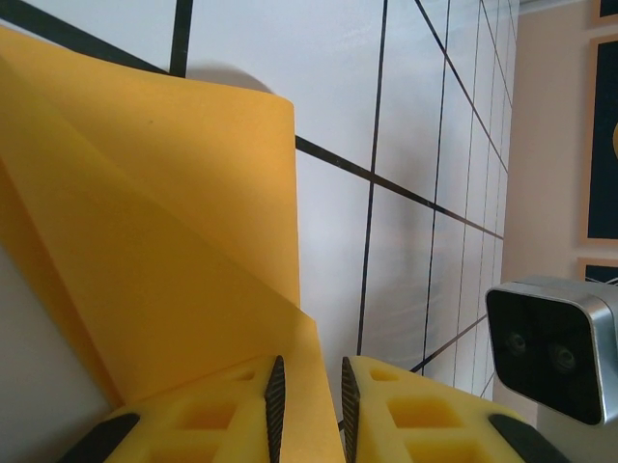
(1) how much left or right till im lined up with the orange-yellow paper sheet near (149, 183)
Tell me briefly.
Solution: 30 millimetres to the left.
(2) by how far is the orange-yellow paper sheet above or below the gripper axis in the wrist cam image
Tell me briefly.
Solution: Should be 50 millimetres up.
